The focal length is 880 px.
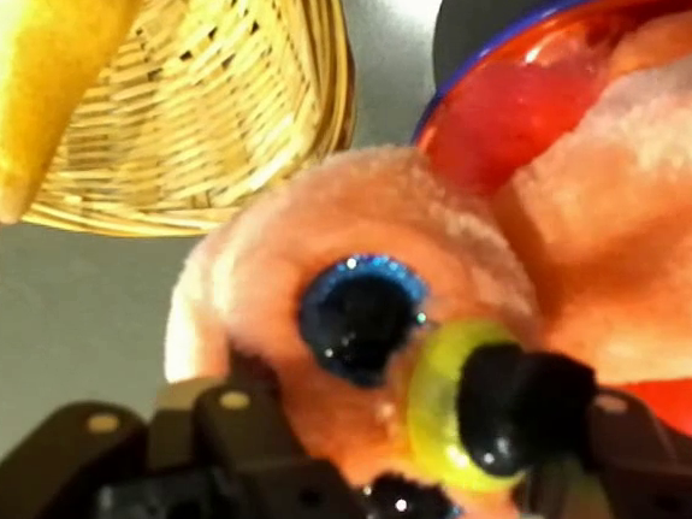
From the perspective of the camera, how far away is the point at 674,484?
4.19 inches

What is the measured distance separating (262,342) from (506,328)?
0.040 metres

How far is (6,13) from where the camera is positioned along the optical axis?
215 millimetres

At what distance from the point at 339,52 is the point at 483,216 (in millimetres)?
66

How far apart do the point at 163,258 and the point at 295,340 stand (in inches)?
9.58

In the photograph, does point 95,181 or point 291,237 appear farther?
point 95,181

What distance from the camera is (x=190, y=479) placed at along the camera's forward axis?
4.53 inches

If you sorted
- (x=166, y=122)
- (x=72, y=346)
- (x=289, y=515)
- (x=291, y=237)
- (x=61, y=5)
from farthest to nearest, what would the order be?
1. (x=72, y=346)
2. (x=166, y=122)
3. (x=61, y=5)
4. (x=291, y=237)
5. (x=289, y=515)

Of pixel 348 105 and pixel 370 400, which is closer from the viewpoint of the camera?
pixel 370 400

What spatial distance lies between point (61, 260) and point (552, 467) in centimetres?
30.8

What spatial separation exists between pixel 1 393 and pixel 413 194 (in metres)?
0.407

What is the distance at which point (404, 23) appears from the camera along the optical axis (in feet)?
0.921

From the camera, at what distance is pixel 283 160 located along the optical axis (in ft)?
0.798

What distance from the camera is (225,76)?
0.893 feet

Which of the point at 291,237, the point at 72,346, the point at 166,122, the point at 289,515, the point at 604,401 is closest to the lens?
the point at 289,515

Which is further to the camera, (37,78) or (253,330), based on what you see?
(37,78)

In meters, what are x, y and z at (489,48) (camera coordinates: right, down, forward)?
(0.035, -0.053, 0.230)

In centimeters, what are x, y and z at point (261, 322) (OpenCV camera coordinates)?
(-1.4, 1.1, 14.8)

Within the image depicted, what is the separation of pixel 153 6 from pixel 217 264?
0.503 ft

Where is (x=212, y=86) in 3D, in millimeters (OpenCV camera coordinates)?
(-42, -55, 275)

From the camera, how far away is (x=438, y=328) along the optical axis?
14.8 cm

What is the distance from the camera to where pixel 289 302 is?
0.150 m

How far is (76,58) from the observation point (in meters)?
0.229
